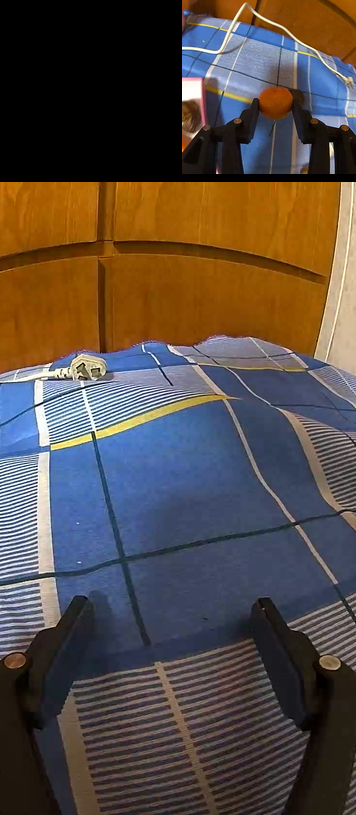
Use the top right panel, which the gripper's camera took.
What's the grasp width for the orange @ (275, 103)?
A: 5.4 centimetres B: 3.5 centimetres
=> B
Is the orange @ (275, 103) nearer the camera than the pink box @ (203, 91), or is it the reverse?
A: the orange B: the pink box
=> A
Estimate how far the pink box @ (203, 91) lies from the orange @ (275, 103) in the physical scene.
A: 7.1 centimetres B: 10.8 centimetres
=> B
